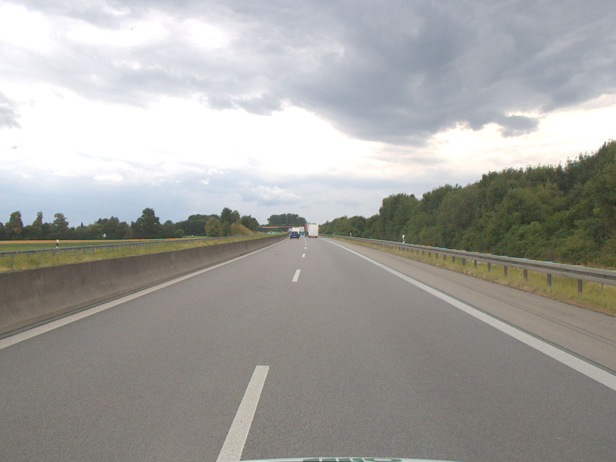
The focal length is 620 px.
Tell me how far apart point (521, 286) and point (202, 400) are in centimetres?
1350

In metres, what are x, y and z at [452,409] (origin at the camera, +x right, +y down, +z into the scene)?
(1.25, 1.47, 5.36)

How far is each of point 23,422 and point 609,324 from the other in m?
9.06

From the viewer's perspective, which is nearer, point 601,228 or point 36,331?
point 36,331

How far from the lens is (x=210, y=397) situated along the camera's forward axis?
573 cm

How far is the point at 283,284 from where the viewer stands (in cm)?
1762

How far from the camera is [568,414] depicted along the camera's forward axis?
519 centimetres

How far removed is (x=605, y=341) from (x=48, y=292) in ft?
29.9

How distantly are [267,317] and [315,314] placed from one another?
97 centimetres

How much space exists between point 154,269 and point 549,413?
14.6 meters

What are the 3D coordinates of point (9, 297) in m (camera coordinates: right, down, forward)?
(-4.59, 0.97, 9.63)

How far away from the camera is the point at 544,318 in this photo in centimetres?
1099

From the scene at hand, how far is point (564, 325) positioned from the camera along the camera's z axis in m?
10.1

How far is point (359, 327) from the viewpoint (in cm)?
983

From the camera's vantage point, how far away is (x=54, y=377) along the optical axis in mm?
6506

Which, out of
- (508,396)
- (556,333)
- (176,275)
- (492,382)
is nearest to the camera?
(508,396)

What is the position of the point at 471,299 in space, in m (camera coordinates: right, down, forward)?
(3.69, 1.48, 13.98)

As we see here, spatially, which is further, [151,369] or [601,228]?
[601,228]

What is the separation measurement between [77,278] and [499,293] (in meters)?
9.83

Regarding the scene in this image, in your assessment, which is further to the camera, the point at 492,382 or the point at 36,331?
the point at 36,331

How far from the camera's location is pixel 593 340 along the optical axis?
345 inches

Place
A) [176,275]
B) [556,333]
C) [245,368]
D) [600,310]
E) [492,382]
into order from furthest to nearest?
[176,275], [600,310], [556,333], [245,368], [492,382]

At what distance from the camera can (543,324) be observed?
10.3 metres
